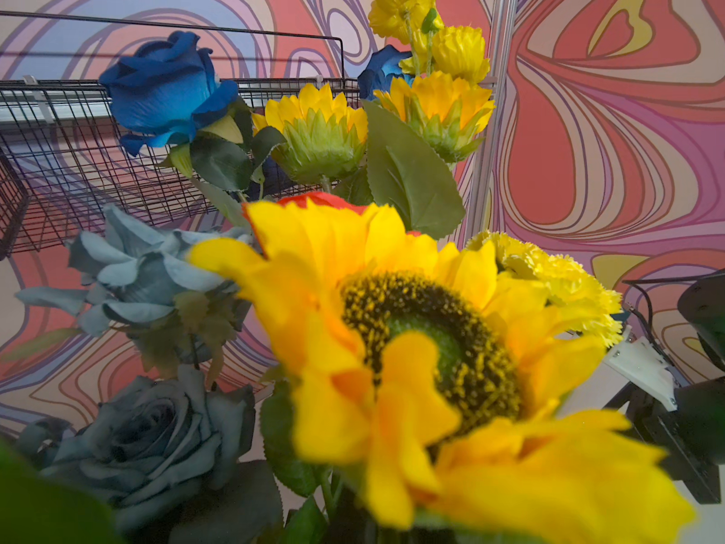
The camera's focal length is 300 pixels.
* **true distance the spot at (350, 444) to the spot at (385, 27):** 342 millimetres
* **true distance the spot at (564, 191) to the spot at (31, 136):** 810 millimetres
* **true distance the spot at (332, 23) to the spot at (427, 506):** 556 millimetres
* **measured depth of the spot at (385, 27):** 291 millimetres
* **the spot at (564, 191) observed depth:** 620 millimetres
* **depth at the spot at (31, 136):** 310 millimetres
